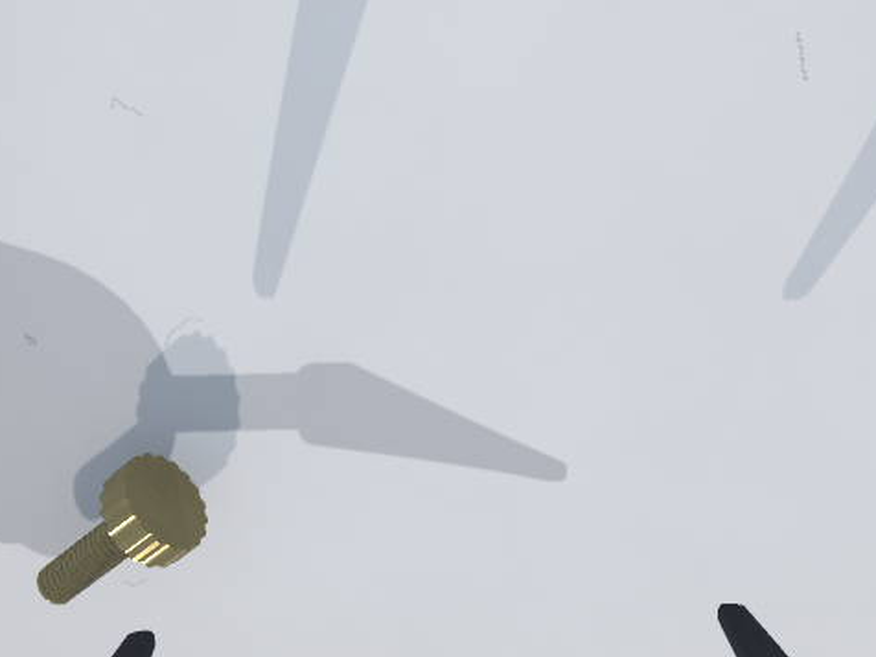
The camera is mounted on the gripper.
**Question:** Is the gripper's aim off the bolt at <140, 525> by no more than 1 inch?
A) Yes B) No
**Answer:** B

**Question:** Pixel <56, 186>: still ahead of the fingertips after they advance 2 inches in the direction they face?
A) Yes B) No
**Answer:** B

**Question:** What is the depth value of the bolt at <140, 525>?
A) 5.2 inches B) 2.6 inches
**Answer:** A

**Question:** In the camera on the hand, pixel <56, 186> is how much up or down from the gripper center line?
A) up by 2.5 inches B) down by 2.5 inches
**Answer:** A

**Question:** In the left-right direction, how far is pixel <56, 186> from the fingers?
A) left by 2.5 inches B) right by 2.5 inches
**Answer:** A

